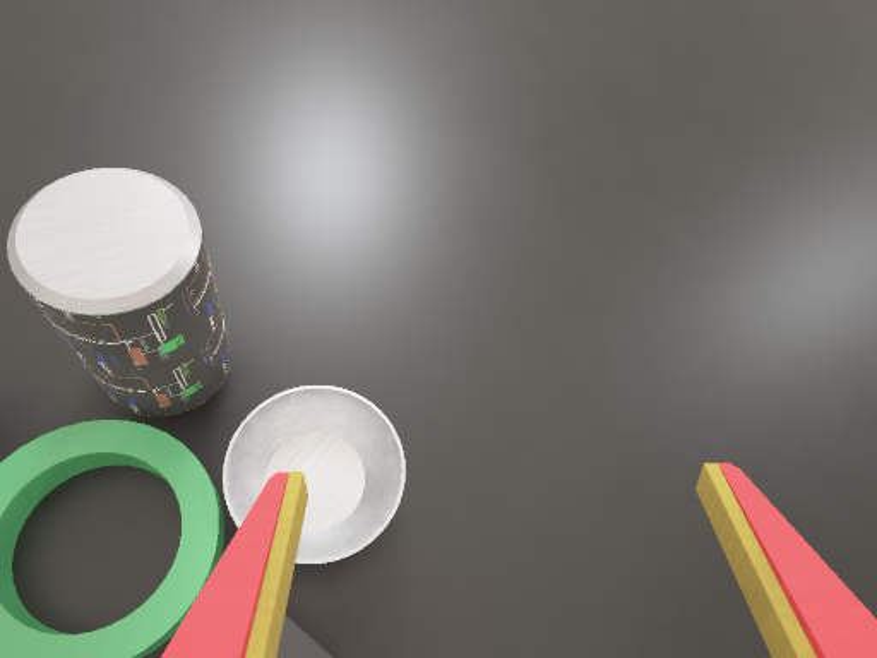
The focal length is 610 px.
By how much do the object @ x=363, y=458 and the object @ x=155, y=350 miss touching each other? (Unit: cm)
2.9 cm

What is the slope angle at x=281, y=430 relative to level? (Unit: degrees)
44°

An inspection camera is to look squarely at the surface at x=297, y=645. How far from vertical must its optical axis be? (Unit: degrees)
0°

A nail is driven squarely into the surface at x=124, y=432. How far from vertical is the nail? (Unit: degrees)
0°

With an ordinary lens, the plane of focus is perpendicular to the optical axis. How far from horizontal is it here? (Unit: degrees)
29°

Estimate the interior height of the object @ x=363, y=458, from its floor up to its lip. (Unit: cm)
2.3 cm

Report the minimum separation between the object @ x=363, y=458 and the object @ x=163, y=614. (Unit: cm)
0.6 cm

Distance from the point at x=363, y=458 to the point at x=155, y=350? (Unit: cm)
12.0 cm

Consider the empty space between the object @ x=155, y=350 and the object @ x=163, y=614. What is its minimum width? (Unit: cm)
0.9 cm

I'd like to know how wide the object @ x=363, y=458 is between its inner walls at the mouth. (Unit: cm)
8.3 cm

